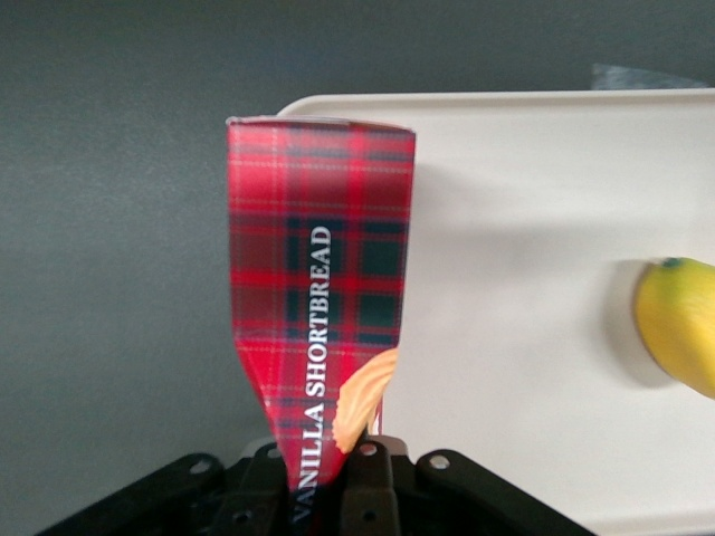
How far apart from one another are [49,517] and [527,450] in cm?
28.6

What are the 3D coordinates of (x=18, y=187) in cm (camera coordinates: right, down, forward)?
(-17.5, -4.4, 22.0)

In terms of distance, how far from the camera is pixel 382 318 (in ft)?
0.315

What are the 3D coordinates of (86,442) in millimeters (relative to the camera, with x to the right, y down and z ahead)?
(-156, 96, 245)

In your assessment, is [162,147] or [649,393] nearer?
[162,147]

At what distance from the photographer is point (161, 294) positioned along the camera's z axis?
235 millimetres

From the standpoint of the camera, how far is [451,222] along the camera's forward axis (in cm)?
24.0

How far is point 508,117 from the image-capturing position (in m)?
0.233

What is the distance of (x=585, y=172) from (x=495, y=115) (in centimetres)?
6.1

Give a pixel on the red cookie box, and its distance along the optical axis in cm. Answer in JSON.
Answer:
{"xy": [318, 303], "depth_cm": 9.4}

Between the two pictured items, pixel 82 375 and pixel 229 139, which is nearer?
pixel 229 139

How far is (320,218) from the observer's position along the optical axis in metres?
0.090

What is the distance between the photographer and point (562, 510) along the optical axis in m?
0.277

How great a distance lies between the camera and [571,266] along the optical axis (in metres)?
0.250

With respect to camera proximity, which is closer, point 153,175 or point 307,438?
point 307,438

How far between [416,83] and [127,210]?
0.544 ft

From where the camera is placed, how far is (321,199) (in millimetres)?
89

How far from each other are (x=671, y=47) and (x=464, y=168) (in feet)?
0.433
